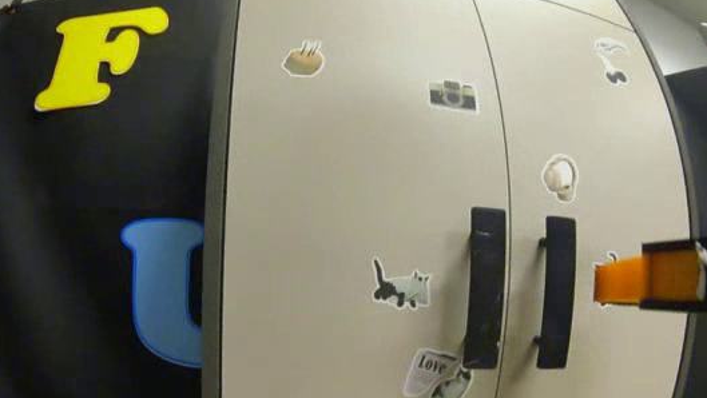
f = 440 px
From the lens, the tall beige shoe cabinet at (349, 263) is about 33.9 cm away.
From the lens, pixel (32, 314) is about 66.2 cm away.
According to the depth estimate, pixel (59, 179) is 73.5 cm from the camera.
